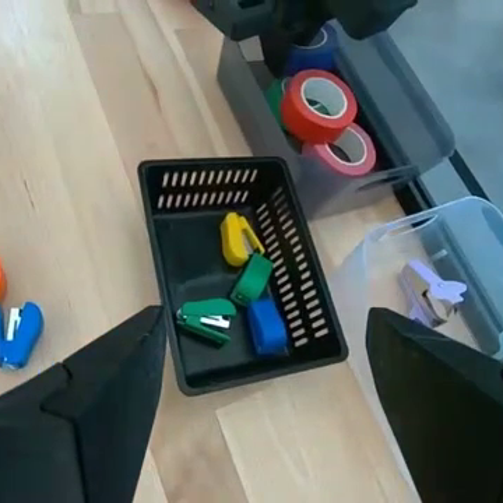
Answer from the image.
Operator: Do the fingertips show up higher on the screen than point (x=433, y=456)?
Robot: yes
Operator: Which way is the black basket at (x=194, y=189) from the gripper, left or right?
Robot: left
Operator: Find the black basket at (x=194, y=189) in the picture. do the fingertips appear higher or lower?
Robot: lower
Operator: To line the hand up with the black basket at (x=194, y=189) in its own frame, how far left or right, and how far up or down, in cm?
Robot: 3.7cm to the left, 2.1cm down
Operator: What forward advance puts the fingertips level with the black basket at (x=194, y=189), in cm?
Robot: 23.7cm
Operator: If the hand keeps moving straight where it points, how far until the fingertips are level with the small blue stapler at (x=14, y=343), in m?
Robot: 0.137m
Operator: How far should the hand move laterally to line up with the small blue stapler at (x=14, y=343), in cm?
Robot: 13.9cm to the left
